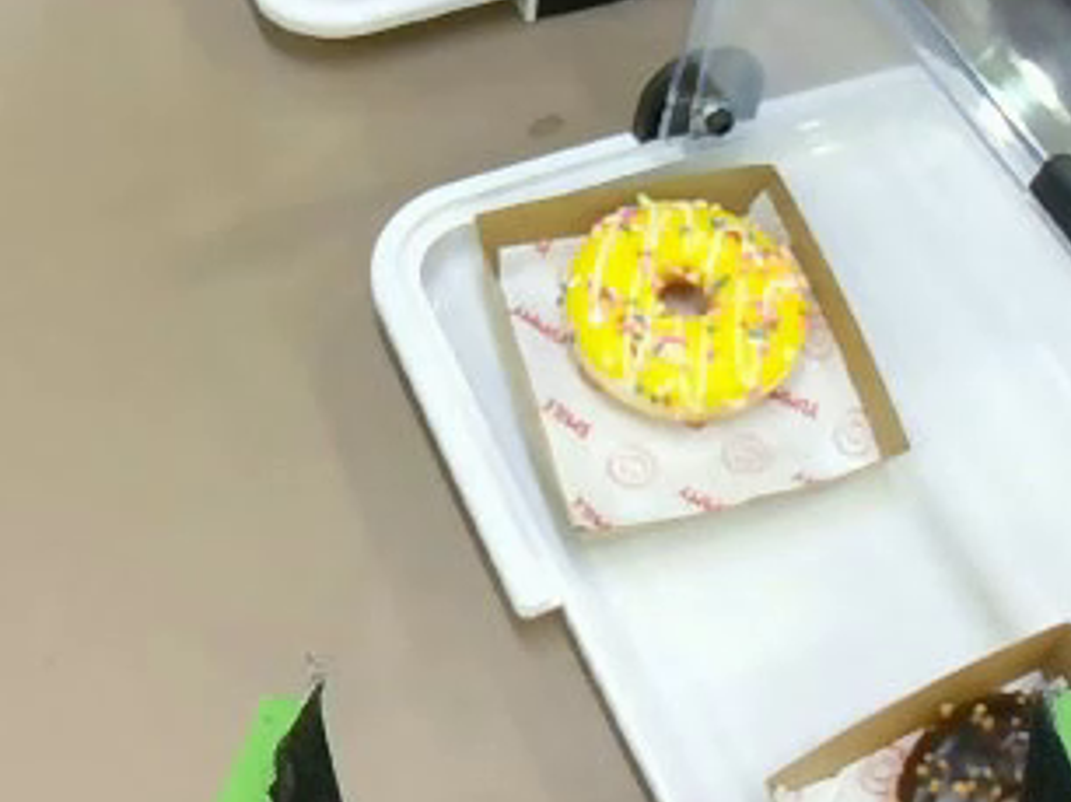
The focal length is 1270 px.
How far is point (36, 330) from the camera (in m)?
0.475
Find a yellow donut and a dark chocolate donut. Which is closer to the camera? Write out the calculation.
Yellow donut: at (687, 306), depth ≈ 47.9 cm
Dark chocolate donut: at (967, 761), depth ≈ 38.7 cm
Comparison: 38.7 < 47.9
Closer to the camera: dark chocolate donut
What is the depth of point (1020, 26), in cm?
38.1
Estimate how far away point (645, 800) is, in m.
0.407
